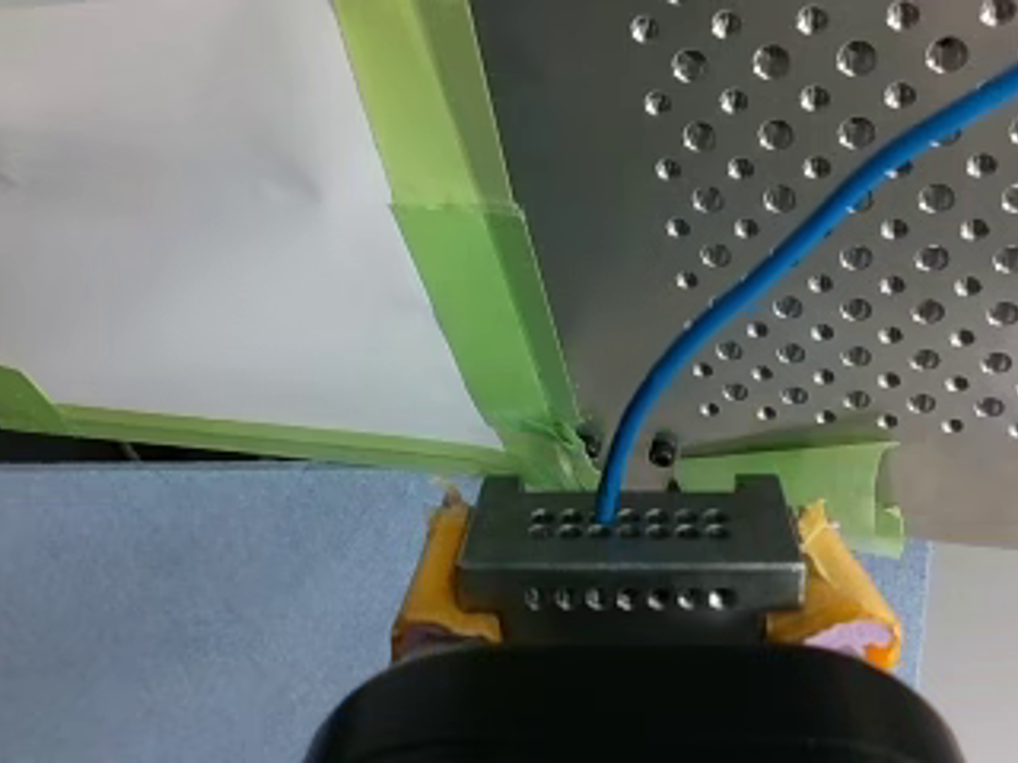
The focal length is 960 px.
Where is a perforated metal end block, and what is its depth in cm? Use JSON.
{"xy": [676, 577], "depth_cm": 11.0}
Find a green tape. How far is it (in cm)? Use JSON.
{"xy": [828, 472], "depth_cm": 34.7}
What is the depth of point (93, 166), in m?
0.337
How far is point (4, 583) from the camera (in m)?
0.521
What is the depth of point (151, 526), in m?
0.486
